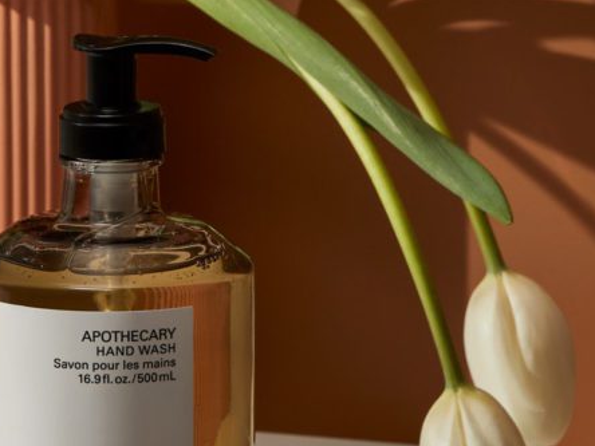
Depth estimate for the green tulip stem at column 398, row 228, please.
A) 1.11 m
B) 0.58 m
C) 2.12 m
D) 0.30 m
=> A
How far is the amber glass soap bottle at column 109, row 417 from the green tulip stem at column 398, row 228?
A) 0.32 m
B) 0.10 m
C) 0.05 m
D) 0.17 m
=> D
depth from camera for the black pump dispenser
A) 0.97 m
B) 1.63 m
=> A
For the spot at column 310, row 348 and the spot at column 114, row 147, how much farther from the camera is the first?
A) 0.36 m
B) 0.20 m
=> A
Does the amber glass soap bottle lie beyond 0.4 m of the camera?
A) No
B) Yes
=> B
